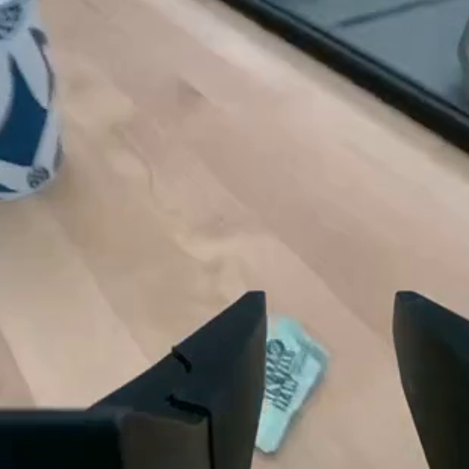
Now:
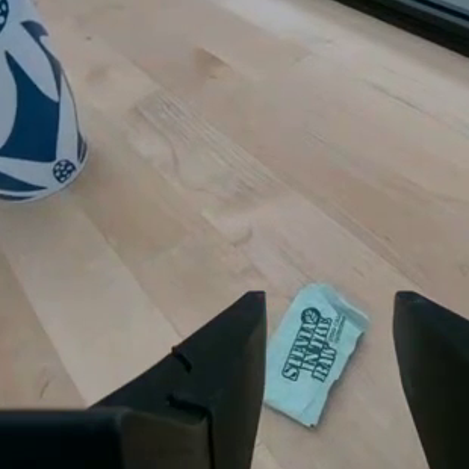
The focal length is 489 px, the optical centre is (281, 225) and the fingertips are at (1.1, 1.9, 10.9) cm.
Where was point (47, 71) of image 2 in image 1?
[43, 79]
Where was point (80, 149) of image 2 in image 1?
[58, 158]
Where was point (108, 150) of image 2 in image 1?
[83, 163]
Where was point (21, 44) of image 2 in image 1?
[25, 50]
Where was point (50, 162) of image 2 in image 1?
[27, 167]
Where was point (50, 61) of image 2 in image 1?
[48, 70]
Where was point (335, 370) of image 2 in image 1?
[295, 400]
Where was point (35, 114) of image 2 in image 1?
[24, 118]
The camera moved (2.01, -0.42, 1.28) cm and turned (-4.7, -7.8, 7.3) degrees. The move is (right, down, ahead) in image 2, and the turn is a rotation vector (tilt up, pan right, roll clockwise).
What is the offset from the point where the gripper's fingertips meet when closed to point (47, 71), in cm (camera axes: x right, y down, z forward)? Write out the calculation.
In image 1: (43, 79)
Lens distortion: small
With the camera's turn undone = (43, 79) rotated by (4.7, 7.8, -7.3) degrees = (98, 71)
Disparity in x = 98 - 47 = 51 px
Pixels from centre = 98 - 281 = -183 px
Depth = (focal length * move right - pixels from centre * move ahead) / disparity = (489 * 2.01 - (-183) * 1.28) / 51 = (982.89 - (-234.24)) / 51 = 1217.13 / 51 = 23.9 cm
Right of the camera = (x - centre x) * depth / focal length = (47 - 281) * 23.9 / 489 = -11.4 cm
Down from the camera = (y - centre y) * depth / focal length = (71 - 225) * 23.9 / 489 = -7.5 cm
From the fingertips = (right, down, depth) - fingertips = (-11.4, -7.5, 23.9) - (1.1, 1.9, 10.9) = (-12.5, -9.4, 13.0) cm
Between the fingers? no
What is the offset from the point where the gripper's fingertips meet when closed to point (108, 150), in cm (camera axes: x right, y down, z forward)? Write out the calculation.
In image 1: (83, 163)
Lens distortion: small
With the camera's turn undone = (83, 163) rotated by (4.7, 7.8, -7.3) degrees = (147, 146)
Disparity in x = 147 - 108 = 39 px
Pixels from centre = 147 - 281 = -134 px
Depth = (focal length * move right - pixels from centre * move ahead) / disparity = (489 * 2.01 - (-134) * 1.28) / 39 = (982.89 - (-171.52)) / 39 = 1154.41 / 39 = 29.6 cm
Right of the camera = (x - centre x) * depth / focal length = (108 - 281) * 29.6 / 489 = -10.5 cm
Down from the camera = (y - centre y) * depth / focal length = (150 - 225) * 29.6 / 489 = -4.5 cm
From the fingertips = (right, down, depth) - fingertips = (-10.5, -4.5, 29.6) - (1.1, 1.9, 10.9) = (-11.6, -6.4, 18.7) cm
Between the fingers? no
